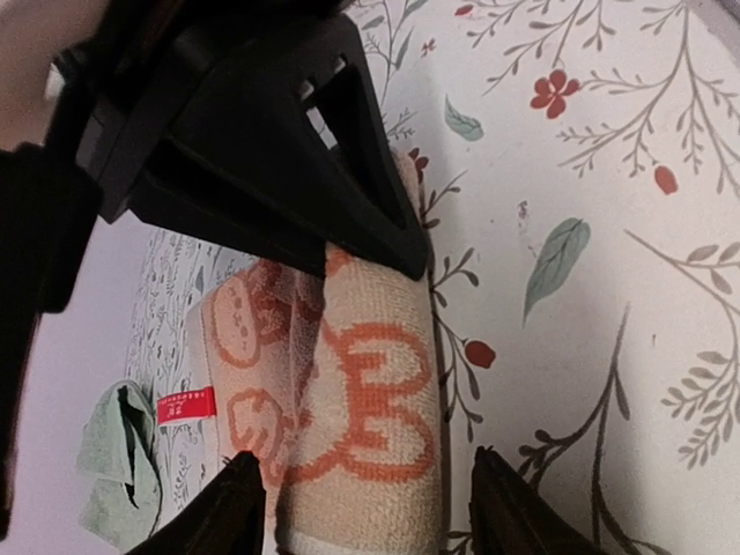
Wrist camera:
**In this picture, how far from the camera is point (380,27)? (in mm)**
207 mm.

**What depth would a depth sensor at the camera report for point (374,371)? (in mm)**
89 mm.

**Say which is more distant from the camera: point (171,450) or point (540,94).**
Point (171,450).

